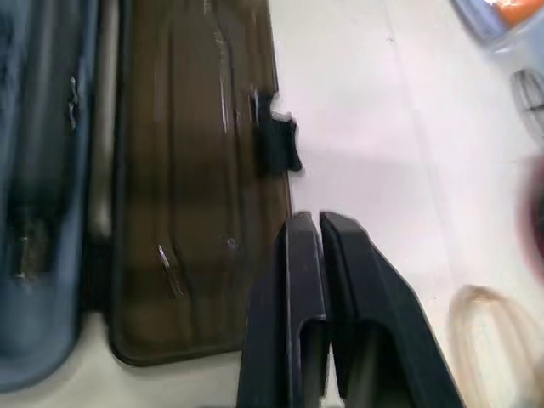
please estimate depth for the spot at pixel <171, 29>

Somewhere near 0.170 meters.

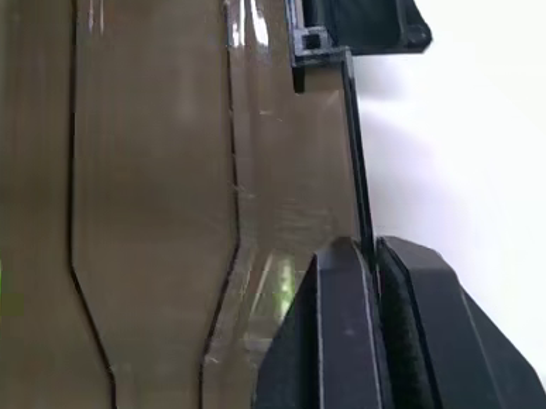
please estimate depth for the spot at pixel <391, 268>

Somewhere near 0.079 meters.

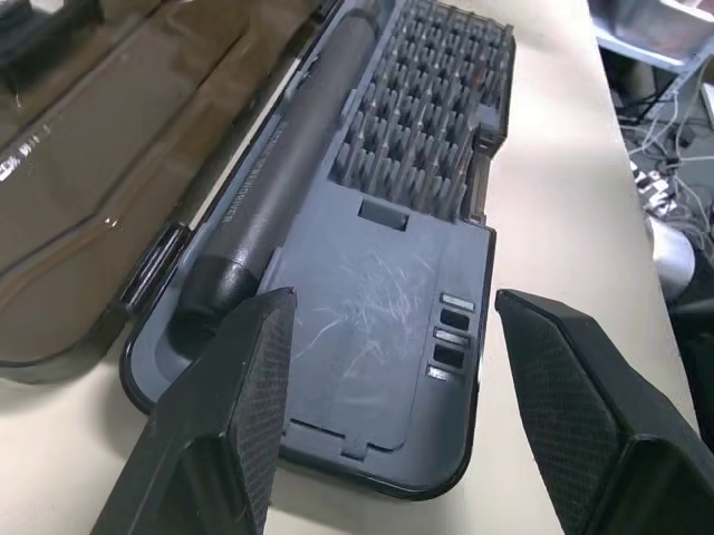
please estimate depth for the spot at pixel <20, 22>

Somewhere near 0.139 meters.

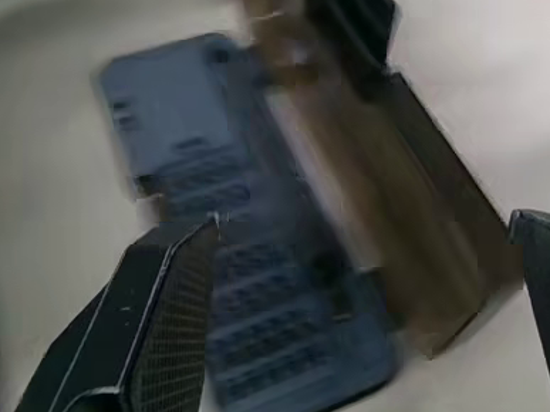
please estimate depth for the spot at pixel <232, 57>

Somewhere near 0.305 meters.

